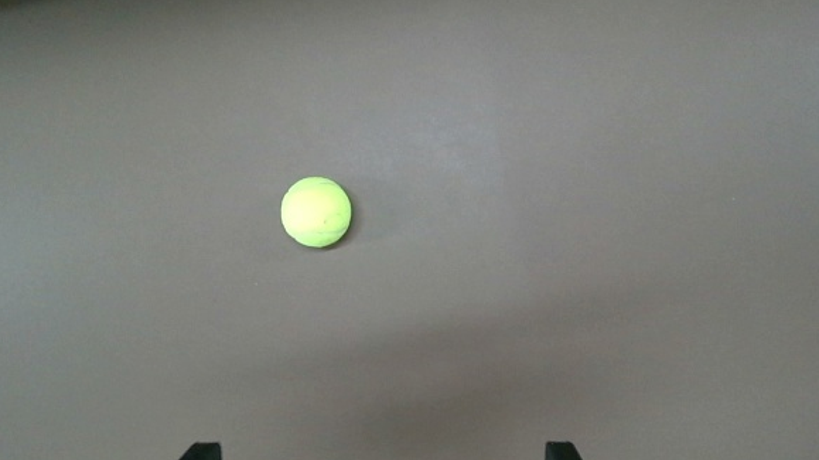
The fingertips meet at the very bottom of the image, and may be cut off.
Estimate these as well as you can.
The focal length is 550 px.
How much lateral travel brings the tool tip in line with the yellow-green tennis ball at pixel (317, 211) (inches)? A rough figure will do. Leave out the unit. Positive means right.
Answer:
-4
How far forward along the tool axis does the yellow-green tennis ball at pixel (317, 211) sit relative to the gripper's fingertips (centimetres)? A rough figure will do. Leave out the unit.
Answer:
39
